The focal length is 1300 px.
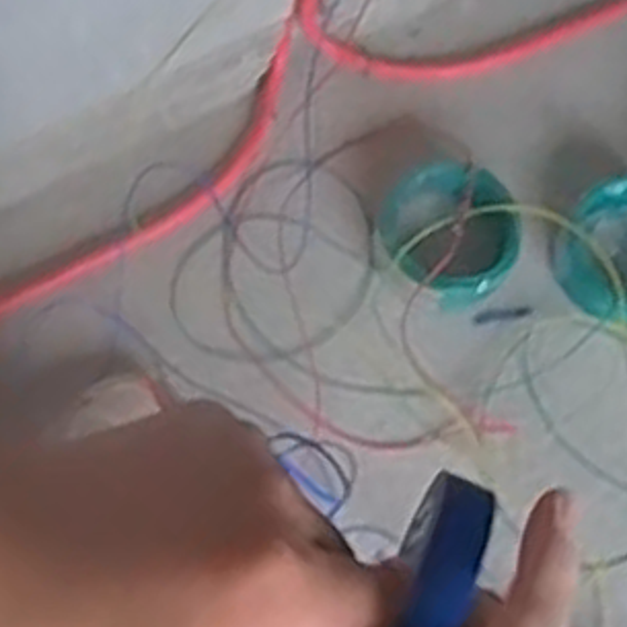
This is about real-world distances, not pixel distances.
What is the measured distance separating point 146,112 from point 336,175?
248 millimetres

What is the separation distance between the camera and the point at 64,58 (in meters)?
1.36

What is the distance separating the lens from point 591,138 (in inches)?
67.04

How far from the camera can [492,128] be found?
5.560 ft

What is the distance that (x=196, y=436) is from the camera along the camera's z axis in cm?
38.6

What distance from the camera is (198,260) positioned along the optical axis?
1.60m

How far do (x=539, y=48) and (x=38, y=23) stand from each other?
29.42 inches

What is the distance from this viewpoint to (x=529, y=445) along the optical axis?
1.57m

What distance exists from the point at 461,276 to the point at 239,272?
27.0 cm

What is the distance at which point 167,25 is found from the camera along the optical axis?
1.40 metres

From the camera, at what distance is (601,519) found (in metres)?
1.55

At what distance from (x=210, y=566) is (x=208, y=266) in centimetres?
127.1

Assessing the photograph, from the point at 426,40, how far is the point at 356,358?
46.8cm

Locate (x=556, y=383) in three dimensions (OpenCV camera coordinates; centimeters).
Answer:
(29.3, 8.3, 157.4)

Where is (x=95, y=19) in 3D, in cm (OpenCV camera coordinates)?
(-22.3, -30.1, 131.1)

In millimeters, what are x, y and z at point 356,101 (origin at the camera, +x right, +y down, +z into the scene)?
(56, -274, 1656)

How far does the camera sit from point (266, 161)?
161.7cm

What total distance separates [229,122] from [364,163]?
0.19 metres
